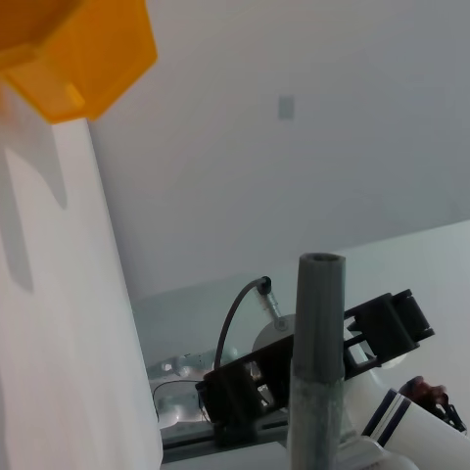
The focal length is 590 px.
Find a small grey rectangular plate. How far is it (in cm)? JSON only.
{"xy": [286, 107], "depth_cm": 79.0}
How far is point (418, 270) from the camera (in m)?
2.111
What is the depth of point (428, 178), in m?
0.775
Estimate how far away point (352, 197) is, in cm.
78.3
